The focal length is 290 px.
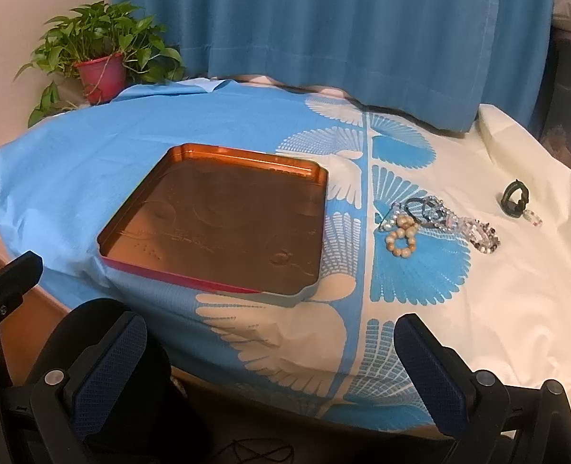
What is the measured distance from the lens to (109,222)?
30.3 cm

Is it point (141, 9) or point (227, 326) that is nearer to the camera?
point (227, 326)

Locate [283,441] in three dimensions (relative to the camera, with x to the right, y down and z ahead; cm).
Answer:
(0.3, 49.5, 56.5)

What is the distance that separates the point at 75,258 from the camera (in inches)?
11.01

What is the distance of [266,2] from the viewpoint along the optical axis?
23.46 inches

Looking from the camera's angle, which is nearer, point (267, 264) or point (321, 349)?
point (321, 349)

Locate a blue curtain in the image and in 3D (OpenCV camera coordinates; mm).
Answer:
[340,2], at (146, -569, 555)

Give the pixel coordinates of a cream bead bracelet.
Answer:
(400, 237)

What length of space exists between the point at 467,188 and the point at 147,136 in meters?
0.618

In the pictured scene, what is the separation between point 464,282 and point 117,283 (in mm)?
400

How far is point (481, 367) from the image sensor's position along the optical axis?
224 mm

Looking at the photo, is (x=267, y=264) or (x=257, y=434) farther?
(x=257, y=434)

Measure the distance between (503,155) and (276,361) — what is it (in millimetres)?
678

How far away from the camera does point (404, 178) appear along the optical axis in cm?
46.1

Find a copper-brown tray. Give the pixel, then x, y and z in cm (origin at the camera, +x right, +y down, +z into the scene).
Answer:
(192,154), at (-15.1, -12.7, 45.1)

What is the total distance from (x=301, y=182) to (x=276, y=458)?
1.997 ft

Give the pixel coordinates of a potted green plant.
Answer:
(100,50)

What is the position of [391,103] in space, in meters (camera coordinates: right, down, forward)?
(0.272, -0.322, 0.654)

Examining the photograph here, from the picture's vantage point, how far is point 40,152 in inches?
15.35

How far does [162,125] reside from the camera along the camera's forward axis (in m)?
0.531

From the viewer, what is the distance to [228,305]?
259 mm
